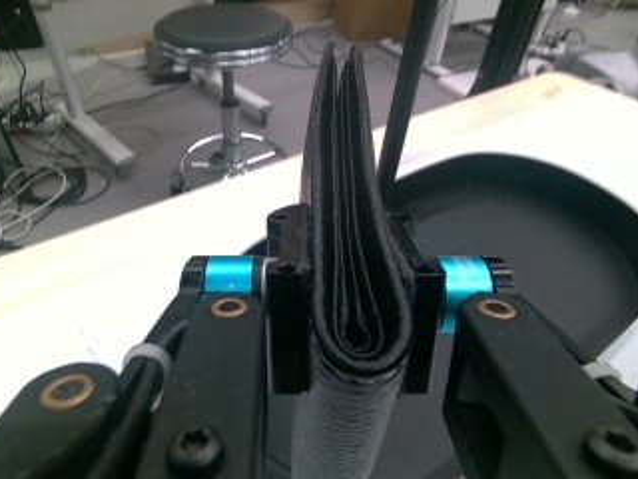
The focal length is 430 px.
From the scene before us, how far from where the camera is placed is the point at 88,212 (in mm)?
1236

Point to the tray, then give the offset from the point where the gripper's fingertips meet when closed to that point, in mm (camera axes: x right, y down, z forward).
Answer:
[575,230], offset (179, -13, 205)

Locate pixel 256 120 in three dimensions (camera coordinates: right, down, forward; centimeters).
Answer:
(-25.1, -47.2, 170.2)

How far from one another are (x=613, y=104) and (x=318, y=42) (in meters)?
2.155

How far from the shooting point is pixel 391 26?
2.460m

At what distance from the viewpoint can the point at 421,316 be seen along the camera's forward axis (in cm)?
8.5

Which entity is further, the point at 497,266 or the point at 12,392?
the point at 12,392

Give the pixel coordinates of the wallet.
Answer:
(355, 230)

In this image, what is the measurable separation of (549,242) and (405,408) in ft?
0.574

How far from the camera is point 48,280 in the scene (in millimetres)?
263

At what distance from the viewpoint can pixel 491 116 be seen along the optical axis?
0.492 metres

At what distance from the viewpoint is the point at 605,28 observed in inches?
116.35

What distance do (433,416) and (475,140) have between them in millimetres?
311

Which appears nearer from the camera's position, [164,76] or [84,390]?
[84,390]

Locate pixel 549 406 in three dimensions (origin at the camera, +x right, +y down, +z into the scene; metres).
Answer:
(0.029, 0.021, 0.055)

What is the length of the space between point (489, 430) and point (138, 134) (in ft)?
5.625

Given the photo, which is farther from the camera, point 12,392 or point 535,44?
point 535,44

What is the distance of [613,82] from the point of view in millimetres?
1614

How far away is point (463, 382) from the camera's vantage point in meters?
0.078
